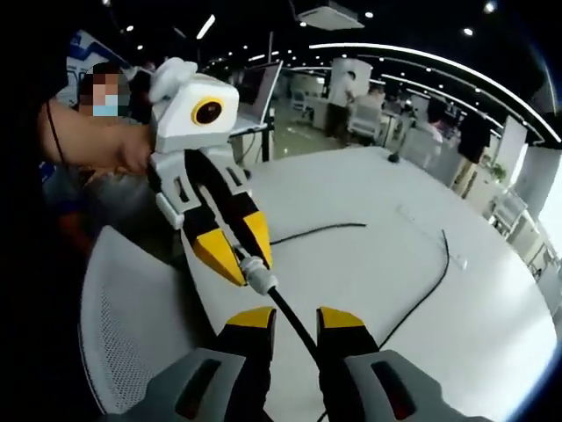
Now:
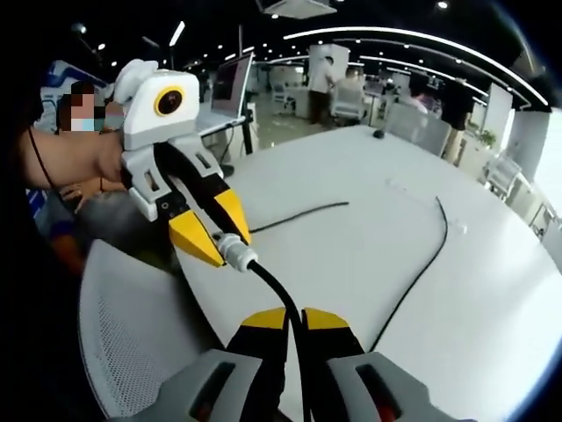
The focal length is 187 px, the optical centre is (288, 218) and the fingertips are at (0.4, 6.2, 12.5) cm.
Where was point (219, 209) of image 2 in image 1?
[247, 230]
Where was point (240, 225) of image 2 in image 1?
[264, 248]
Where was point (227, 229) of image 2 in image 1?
[252, 251]
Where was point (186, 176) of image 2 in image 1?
[215, 189]
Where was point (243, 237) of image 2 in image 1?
[266, 261]
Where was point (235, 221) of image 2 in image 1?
[260, 245]
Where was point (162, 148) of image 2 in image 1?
[193, 156]
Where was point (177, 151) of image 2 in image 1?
[209, 162]
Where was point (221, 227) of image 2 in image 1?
[246, 248]
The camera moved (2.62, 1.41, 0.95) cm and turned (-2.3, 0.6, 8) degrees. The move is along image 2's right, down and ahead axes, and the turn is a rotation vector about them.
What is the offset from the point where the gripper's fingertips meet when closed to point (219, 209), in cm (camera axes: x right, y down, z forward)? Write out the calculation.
Same point in image 1: (247, 230)
Lens distortion: too large to triangulate
Depth ≈ 14.8 cm
Right of the camera ≈ -5.7 cm
Down from the camera ≈ -0.7 cm
From the fingertips = (right, down, depth) - fingertips = (-5.7, -0.7, 14.8) - (0.4, 6.2, 12.5) = (-6.1, -6.9, 2.3) cm
Is that point where the fingertips would close? no
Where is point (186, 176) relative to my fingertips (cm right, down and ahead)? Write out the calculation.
Same point in image 1: (215, 189)
Lens distortion: too large to triangulate
Depth ≈ 15.9 cm
Right of the camera ≈ -10.0 cm
Down from the camera ≈ -4.1 cm
From the fingertips = (right, down, depth) - fingertips = (-10.0, -4.1, 15.9) - (0.4, 6.2, 12.5) = (-10.4, -10.3, 3.4) cm
Is that point where the fingertips would close? no
